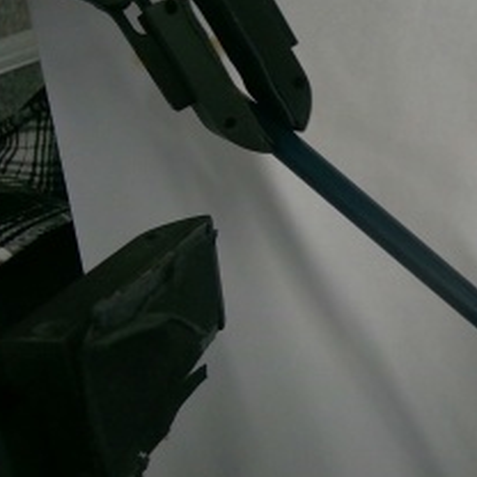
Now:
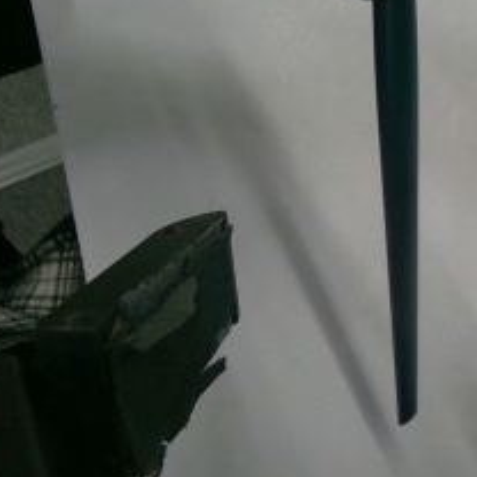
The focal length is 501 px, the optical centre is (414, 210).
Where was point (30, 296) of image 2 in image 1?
[10, 161]
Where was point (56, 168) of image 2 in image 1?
[42, 63]
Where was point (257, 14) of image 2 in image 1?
out of view
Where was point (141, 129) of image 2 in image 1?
out of view
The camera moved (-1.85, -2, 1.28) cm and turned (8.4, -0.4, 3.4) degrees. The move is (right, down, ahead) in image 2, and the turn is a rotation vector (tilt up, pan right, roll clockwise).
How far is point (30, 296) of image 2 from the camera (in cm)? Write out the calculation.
Match in image 1: (10, 161)
Lens distortion: small
Corrected for the turn = (10, 161) rotated by (-8.4, 0.4, -3.4) degrees = (16, 258)
Disparity in y = 258 - 296 = -38 px
Pixels from centre = 258 - 210 = 48 px
Depth = (focal length * move down - pixels from centre * move ahead) / disparity = (501 * (-2) - 48 * 1.28) / (-38) = (-1002 - 61.44) / (-38) = -1063.44 / (-38) = 28.0 cm
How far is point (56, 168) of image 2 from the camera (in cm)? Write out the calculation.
Match in image 1: (42, 63)
Lens distortion: small
Corrected for the turn = (42, 63) rotated by (-8.4, 0.4, -3.4) degrees = (52, 162)
Disparity in y = 162 - 168 = -6 px, too small to triangulate
Estimated depth: about 118.7 cm
